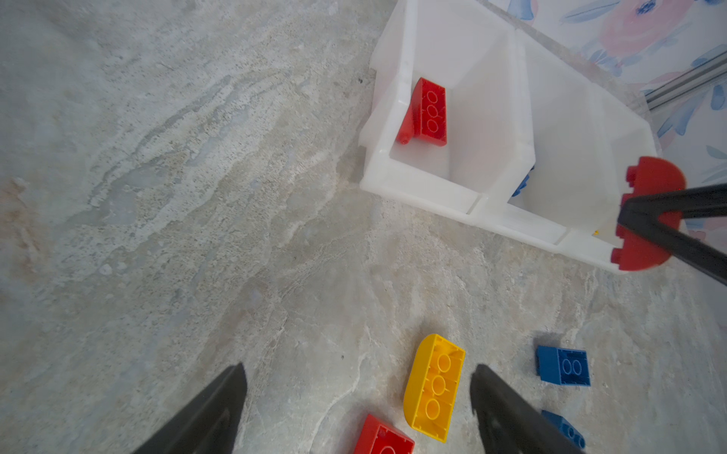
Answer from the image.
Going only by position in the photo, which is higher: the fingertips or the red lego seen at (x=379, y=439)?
In the photo, the fingertips appear higher than the red lego seen at (x=379, y=439).

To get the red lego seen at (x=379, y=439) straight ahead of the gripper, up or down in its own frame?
It's down.

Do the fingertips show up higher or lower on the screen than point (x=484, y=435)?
In the image, the fingertips appear higher than point (x=484, y=435).

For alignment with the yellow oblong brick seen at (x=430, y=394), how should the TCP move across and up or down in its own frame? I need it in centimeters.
It's 6 centimeters right and 11 centimeters down.

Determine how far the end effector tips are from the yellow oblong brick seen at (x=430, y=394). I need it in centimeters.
13 centimeters away.

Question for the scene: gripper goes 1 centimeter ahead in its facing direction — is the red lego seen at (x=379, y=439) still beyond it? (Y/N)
Y

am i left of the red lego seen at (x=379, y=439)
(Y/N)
Y

